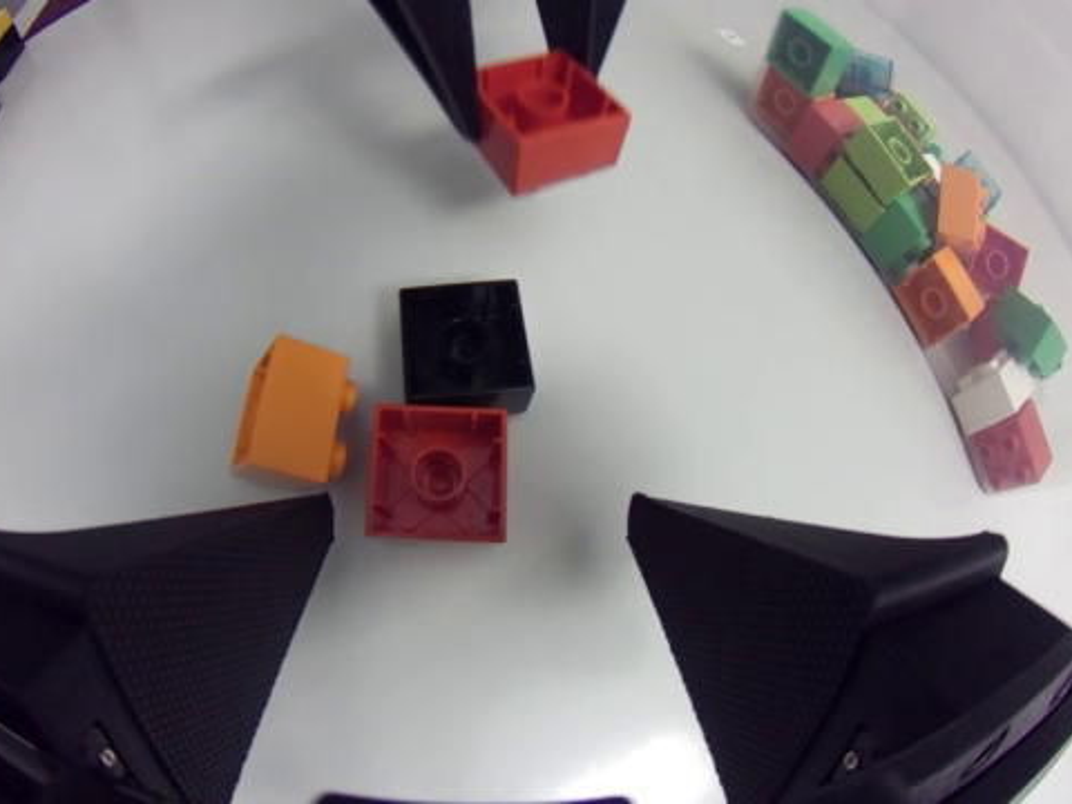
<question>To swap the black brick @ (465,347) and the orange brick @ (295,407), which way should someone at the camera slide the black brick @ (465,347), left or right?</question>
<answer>left</answer>
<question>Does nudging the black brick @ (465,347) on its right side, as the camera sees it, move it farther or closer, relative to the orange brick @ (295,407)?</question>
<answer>closer</answer>
